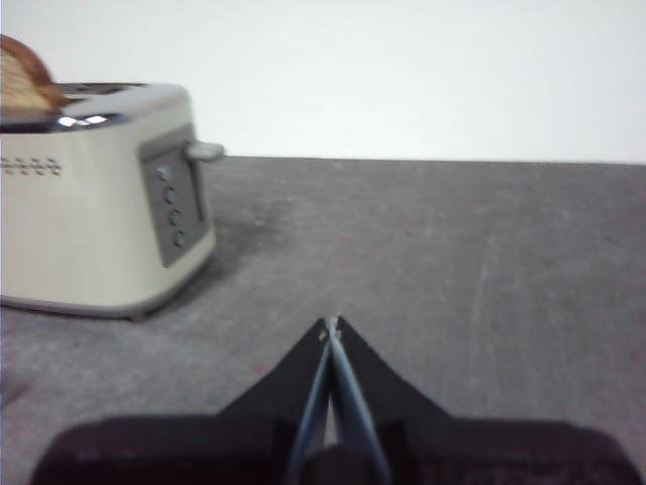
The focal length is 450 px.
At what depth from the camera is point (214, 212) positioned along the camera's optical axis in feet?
2.00

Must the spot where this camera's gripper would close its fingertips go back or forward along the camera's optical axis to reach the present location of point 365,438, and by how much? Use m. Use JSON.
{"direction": "back", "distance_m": 0.042}

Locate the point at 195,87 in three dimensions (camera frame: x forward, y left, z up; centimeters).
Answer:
(77.2, 22.9, 26.0)

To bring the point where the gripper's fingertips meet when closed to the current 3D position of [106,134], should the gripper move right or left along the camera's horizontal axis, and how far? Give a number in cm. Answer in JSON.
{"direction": "left", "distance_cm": 16.0}

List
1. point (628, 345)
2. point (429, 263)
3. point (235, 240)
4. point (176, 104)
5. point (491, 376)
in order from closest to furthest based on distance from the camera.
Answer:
1. point (491, 376)
2. point (628, 345)
3. point (176, 104)
4. point (429, 263)
5. point (235, 240)

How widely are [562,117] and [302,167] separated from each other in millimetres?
408

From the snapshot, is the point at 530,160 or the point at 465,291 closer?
the point at 465,291

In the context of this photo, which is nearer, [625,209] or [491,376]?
[491,376]

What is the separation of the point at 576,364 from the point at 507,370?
5.1 centimetres

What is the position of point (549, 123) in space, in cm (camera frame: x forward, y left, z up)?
(69.5, -33.2, 17.8)

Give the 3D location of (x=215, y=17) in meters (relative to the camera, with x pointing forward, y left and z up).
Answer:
(0.716, 0.181, 0.349)

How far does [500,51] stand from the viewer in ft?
2.18

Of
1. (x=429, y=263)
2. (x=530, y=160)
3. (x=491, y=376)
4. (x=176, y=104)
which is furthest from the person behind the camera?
(x=530, y=160)

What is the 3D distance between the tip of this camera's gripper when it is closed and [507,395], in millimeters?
230

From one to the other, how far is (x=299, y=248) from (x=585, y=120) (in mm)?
489

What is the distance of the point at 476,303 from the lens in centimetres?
39.9

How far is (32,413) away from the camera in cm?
31.2

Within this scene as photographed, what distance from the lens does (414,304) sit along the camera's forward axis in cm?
40.3

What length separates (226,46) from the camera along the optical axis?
73.2cm

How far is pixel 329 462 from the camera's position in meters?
0.08

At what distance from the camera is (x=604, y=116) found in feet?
2.22

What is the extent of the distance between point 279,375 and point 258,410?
1.3 cm

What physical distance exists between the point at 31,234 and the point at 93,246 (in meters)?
0.05

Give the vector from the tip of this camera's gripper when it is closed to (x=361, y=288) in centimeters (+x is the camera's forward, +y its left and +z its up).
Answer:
(30.7, -2.8, -1.5)

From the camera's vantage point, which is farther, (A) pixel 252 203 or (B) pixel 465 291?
(A) pixel 252 203

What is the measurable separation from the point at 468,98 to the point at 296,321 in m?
0.49

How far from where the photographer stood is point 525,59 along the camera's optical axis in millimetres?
662
